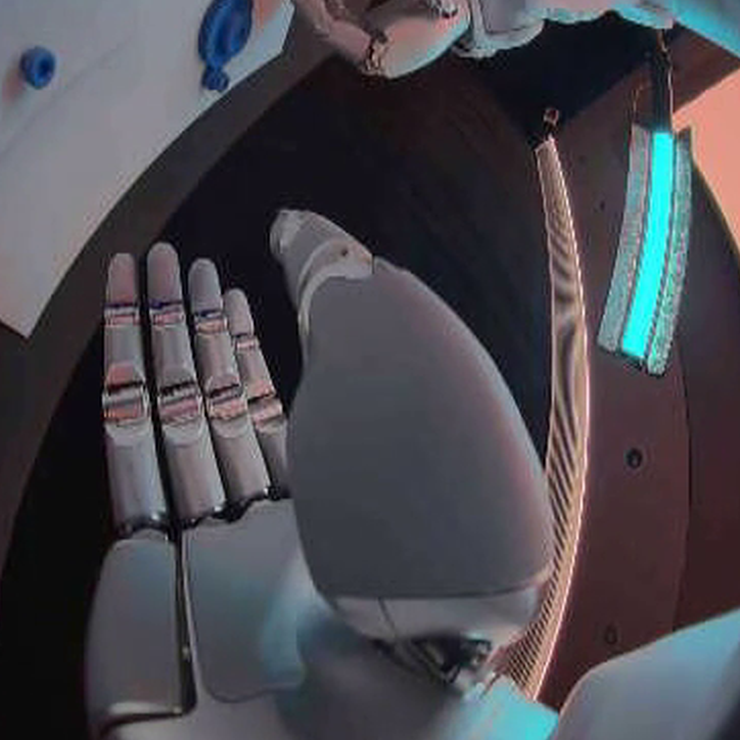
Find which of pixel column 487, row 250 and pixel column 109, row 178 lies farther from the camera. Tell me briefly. That would be pixel column 487, row 250.
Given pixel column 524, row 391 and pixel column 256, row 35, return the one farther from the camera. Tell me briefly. My answer is pixel column 524, row 391.
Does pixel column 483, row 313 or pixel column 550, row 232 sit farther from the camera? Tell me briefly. It's pixel column 550, row 232.
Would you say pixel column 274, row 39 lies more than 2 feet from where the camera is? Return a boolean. false
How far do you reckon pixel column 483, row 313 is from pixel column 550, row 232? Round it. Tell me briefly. Around 5 feet, point to point.
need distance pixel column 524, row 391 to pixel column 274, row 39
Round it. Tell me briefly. I get 5 feet.
